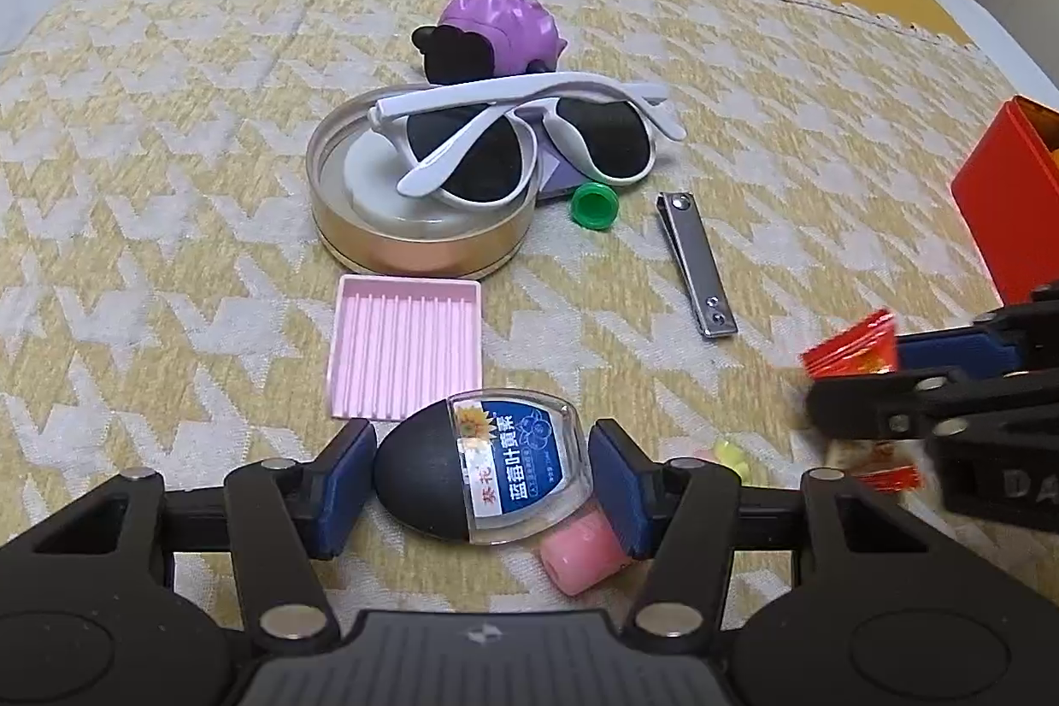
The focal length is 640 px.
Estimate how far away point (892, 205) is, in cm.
25.4
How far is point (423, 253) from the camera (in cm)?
18.7
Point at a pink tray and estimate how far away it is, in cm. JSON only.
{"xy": [405, 337], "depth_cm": 18.5}
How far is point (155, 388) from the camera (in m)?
0.171
